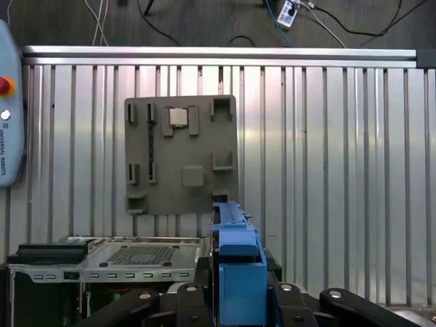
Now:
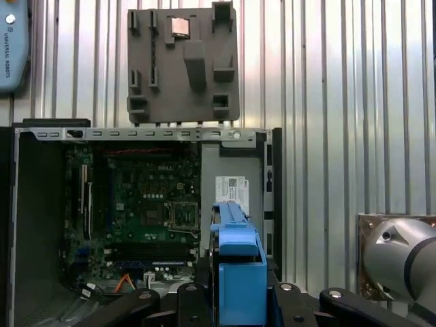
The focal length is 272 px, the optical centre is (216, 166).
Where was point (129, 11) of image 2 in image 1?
[126, 102]
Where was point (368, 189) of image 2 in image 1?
[370, 279]
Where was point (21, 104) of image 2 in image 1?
[17, 196]
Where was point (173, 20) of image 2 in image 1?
[171, 110]
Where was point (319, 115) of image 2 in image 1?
[321, 204]
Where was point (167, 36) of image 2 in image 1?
[165, 128]
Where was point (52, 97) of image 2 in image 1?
[49, 188]
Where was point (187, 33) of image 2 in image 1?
[185, 123]
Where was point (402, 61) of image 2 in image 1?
[405, 146]
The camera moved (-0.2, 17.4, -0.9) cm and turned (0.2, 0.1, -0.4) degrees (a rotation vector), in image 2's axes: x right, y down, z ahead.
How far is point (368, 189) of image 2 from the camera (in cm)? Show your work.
Match in image 1: (370, 279)
Lens distortion: small
With the camera's turn undone = (370, 279) rotated by (-0.2, -0.1, 0.4) degrees = (369, 281)
Shift in y = 281 - 189 = 92 px
Pixels from centre = 281 - 166 = 115 px
Depth = (focal length * move down - pixels from centre * move ahead) / shift = (272 * 17.4 - 115 * (-0.9)) / 92 = (4732.8 - (-103.5)) / 92 = 4836.3 / 92 = 52.6 cm
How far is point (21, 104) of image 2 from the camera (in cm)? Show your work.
Match in image 1: (17, 196)
Lens distortion: small
With the camera's turn undone = (17, 196) rotated by (-0.2, -0.1, 0.4) degrees = (16, 196)
Shift in y = 196 - 104 = 92 px
Pixels from centre = 196 - 166 = 30 px
Depth = (focal length * move down - pixels from centre * move ahead) / shift = (272 * 17.4 - 30 * (-0.9)) / 92 = (4732.8 - (-27)) / 92 = 4759.8 / 92 = 51.7 cm
